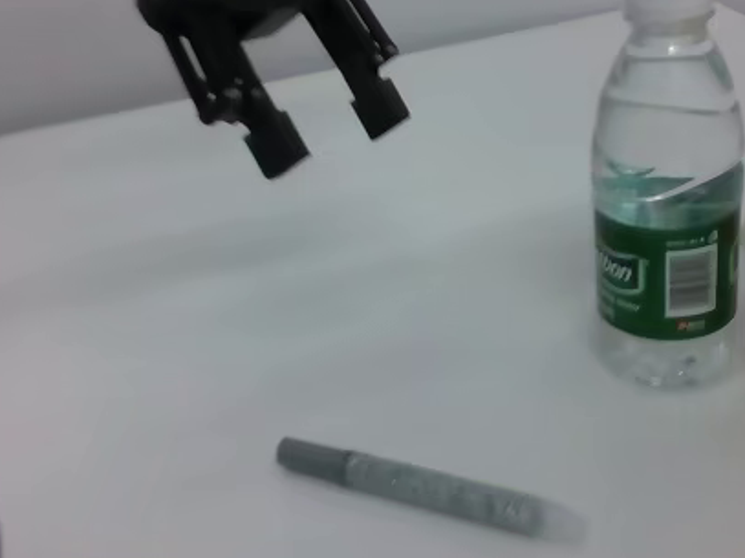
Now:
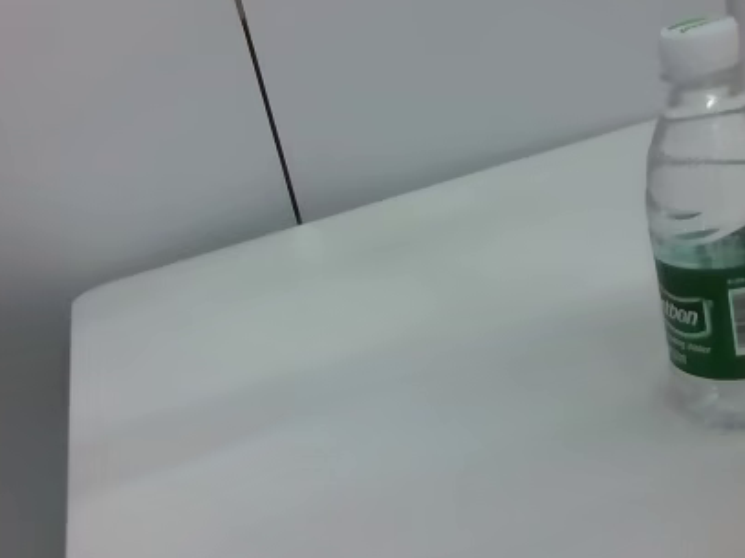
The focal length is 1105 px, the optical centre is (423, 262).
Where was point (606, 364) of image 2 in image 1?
[532, 297]
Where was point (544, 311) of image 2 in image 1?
[475, 228]
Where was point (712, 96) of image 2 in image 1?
[676, 43]
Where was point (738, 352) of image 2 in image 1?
[668, 313]
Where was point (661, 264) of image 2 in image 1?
[600, 214]
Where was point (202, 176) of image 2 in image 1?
[126, 30]
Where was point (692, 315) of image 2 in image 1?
[626, 271]
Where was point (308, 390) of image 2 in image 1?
[219, 290]
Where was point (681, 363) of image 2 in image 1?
[608, 315]
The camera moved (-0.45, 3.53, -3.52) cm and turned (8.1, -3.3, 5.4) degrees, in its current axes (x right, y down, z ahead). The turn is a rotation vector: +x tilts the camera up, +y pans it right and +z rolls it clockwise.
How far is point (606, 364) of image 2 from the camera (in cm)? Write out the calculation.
In image 1: (532, 297)
Lens distortion: small
Corrected for the turn = (532, 297) rotated by (-8.1, 3.3, -5.4) degrees = (609, 442)
Shift in y = 442 - 364 = 78 px
Pixels from centre = 442 - 262 = 180 px
Depth = (focal length × move down - pixels from centre × move ahead) / shift = (1105 × 3.53 - 180 × (-3.52)) / 78 = (3900.65 - (-633.6)) / 78 = 4534.25 / 78 = 58.1 cm
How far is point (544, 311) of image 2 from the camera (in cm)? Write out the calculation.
In image 1: (475, 228)
Lens distortion: small
Corrected for the turn = (475, 228) rotated by (-8.1, 3.3, -5.4) degrees = (543, 377)
Shift in y = 377 - 311 = 66 px
Pixels from centre = 377 - 262 = 115 px
Depth = (focal length × move down - pixels from centre × move ahead) / shift = (1105 × 3.53 - 115 × (-3.52)) / 66 = (3900.65 - (-404.8)) / 66 = 4305.45 / 66 = 65.2 cm
